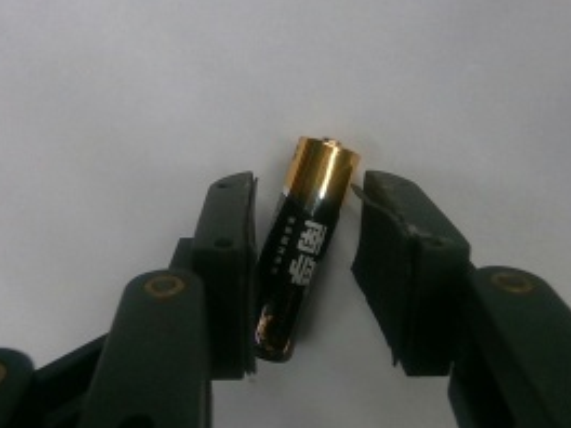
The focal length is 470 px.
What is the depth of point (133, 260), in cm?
11.9
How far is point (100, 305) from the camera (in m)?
0.120
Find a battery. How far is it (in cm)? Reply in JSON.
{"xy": [323, 163], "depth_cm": 10.1}
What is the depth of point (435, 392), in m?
0.112
